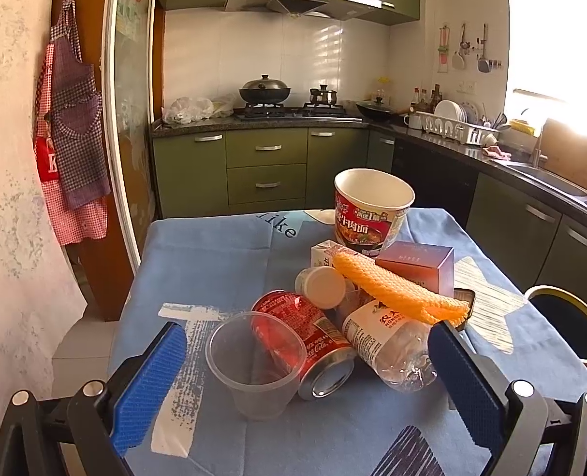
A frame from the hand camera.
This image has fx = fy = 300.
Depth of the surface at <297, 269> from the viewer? 0.458 metres.
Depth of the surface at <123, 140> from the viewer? 0.972 metres.
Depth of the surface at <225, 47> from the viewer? 1.706 metres.
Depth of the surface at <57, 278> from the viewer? 0.815 metres.
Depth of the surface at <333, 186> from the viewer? 1.847 metres.
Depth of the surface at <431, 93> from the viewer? 1.710 metres.
